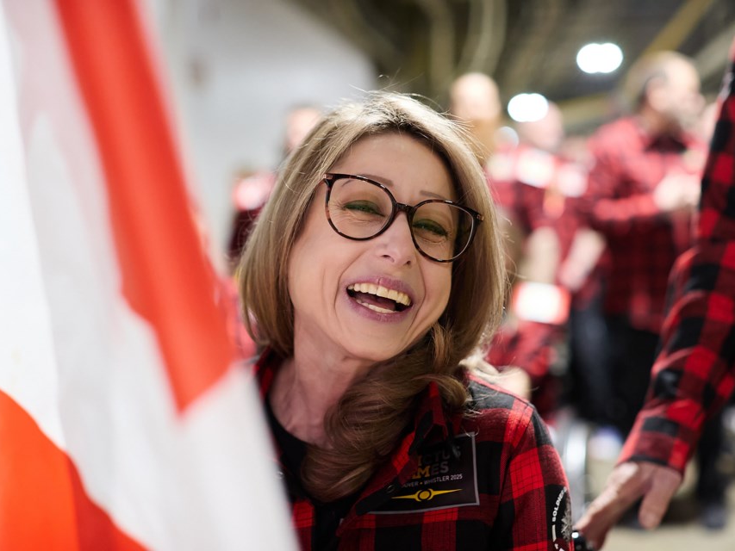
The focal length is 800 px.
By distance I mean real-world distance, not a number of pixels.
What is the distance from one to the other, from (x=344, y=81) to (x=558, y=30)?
10.7 ft

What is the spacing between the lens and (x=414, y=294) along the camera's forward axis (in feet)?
4.07

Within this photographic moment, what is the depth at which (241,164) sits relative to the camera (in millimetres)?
6914

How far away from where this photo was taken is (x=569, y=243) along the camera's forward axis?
3.91 meters

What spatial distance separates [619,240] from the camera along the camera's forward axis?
3.64 metres

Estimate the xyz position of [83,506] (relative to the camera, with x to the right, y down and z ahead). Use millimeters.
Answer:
(-300, 244, 838)

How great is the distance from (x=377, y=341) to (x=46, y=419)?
0.53m

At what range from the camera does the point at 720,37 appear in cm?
933

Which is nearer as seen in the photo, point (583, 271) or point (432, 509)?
point (432, 509)

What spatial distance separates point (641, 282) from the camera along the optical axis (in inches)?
141

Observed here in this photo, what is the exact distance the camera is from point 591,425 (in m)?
3.70

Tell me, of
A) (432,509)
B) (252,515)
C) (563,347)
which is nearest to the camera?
(252,515)

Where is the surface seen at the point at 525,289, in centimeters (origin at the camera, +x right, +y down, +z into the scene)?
(56, 5, 285)

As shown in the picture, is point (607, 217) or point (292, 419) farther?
point (607, 217)

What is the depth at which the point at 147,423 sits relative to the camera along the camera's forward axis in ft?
2.66

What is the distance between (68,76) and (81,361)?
0.29m

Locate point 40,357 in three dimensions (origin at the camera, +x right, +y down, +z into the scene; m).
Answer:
(-0.35, 0.09, 0.84)

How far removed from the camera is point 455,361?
1.36 metres

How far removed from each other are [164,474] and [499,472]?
60cm

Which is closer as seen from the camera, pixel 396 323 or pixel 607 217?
pixel 396 323

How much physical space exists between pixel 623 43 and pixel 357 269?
1230 centimetres

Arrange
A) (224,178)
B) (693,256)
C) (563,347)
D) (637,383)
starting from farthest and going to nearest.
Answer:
(224,178), (563,347), (637,383), (693,256)

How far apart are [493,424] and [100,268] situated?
2.28 feet
